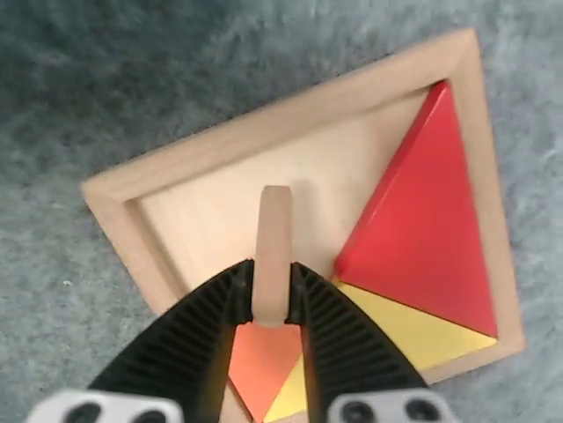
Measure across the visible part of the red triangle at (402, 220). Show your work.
True size ≈ 4.0 cm
Edge pixels: (353, 230), (473, 208)
Size in the image = √((473 − 353)² + (230 − 208)²) = 122 px
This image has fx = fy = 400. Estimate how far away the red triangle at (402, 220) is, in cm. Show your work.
Depth = focal length × true size / size in the image = 400 × 4.0 / 122 = 13.1 cm
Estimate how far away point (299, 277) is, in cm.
11.2
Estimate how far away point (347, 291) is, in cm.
13.8
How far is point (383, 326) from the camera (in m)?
0.144
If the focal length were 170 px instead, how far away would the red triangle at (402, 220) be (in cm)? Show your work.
Depth = focal length × true size / size in the image = 170 × 4.0 / 122 = 5.6 cm
